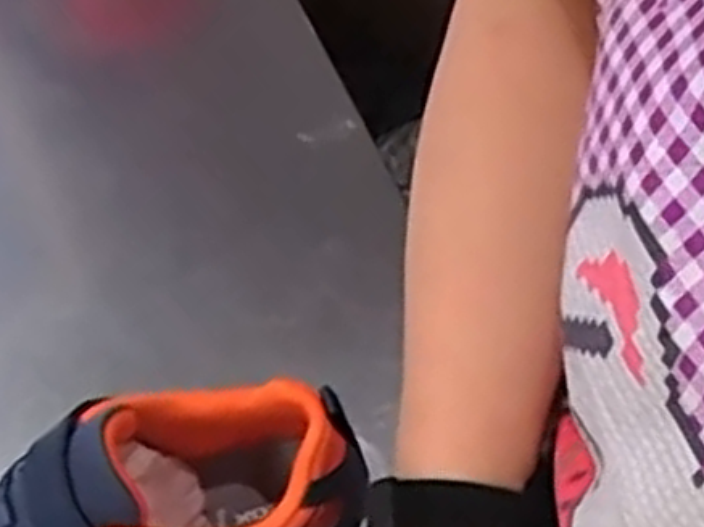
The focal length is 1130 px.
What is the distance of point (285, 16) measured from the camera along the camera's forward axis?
30.96 inches

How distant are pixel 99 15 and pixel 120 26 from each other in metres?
0.02

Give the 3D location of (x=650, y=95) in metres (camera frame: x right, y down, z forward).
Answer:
(0.065, -0.036, 0.246)

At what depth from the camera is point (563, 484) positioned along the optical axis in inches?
12.25

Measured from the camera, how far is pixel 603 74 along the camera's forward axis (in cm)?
27.4

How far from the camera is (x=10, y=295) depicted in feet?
1.95

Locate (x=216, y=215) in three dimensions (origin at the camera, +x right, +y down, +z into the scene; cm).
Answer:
(-7.8, -2.8, 66.0)

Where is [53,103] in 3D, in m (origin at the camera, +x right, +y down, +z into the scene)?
(-0.190, -0.101, 0.731)

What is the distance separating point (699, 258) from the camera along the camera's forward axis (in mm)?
230

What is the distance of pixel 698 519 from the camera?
8.88 inches

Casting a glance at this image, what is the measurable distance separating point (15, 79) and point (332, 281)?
0.919ft

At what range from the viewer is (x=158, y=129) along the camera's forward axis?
2.382 ft

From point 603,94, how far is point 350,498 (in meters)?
0.21

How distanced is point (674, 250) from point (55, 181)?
0.50 m

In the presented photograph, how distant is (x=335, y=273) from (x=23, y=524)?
0.25 metres

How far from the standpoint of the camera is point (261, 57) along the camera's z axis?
74.6cm

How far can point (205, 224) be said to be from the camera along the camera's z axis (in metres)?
0.65
